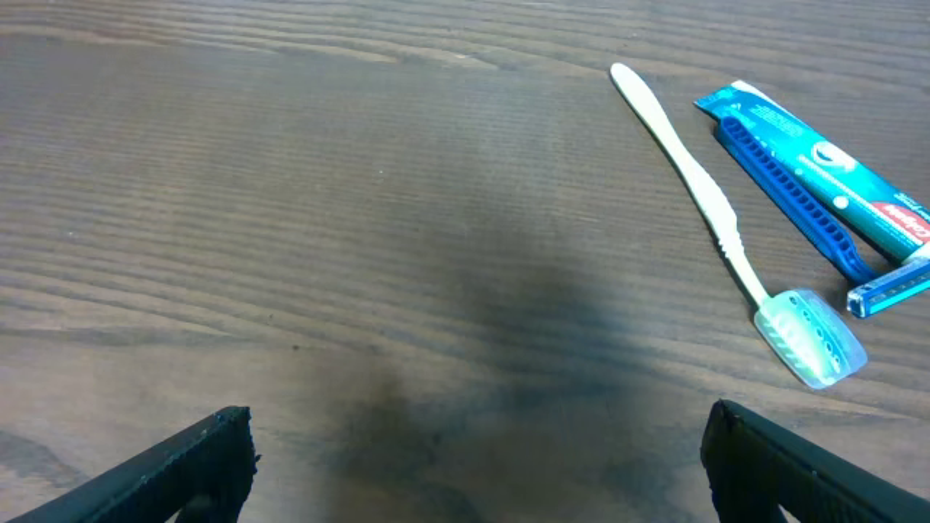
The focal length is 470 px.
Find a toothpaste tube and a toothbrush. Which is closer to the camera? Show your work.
Toothpaste tube: pixel (879, 211), depth: about 20.2 cm
Toothbrush: pixel (808, 336), depth: about 17.8 cm
Depths: 17.8 < 20.2
Closer: toothbrush
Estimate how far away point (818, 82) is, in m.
0.27
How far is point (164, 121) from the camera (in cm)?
26.2
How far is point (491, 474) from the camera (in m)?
0.17
